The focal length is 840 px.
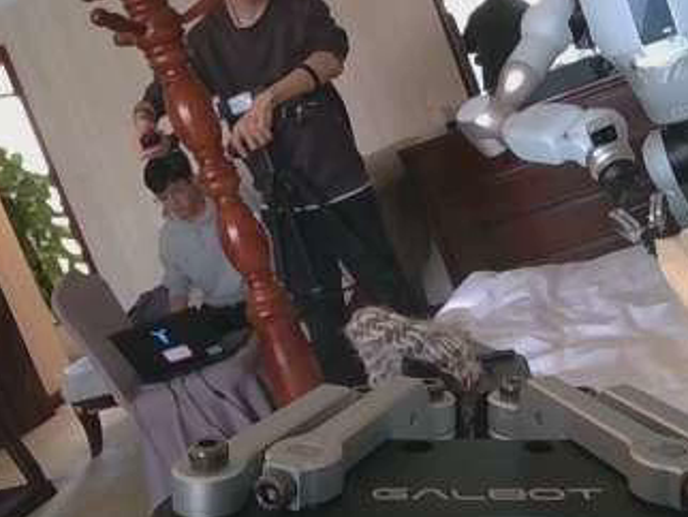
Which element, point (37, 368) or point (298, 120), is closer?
point (298, 120)

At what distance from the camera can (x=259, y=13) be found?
228.0cm

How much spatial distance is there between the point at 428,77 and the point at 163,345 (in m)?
1.633

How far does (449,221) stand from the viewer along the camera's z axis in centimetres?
345.0

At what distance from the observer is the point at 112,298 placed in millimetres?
3341

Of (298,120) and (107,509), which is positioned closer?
(298,120)

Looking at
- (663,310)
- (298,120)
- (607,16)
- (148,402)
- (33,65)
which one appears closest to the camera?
(663,310)

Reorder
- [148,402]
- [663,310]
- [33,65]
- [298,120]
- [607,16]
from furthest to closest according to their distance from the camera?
[33,65], [148,402], [298,120], [607,16], [663,310]

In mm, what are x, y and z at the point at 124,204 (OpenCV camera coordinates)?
(-1173, -304, 4638)

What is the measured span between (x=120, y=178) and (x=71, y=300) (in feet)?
5.326

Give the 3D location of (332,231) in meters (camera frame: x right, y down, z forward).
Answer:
(-0.030, -0.082, 2.468)

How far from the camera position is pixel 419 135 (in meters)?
3.809

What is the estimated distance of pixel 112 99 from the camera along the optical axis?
4476 millimetres

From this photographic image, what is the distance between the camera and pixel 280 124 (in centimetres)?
236.4

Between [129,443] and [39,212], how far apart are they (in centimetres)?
176.8

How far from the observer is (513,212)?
3.317 metres

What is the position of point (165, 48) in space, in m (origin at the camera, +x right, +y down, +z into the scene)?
(-0.306, -0.365, 1.449)

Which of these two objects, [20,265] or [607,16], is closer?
[607,16]

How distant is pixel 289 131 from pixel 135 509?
1676mm

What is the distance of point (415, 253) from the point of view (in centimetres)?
389.2

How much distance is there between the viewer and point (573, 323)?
4.561 ft

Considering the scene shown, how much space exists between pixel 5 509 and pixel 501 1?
296.8cm

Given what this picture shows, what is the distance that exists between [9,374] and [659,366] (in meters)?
4.763
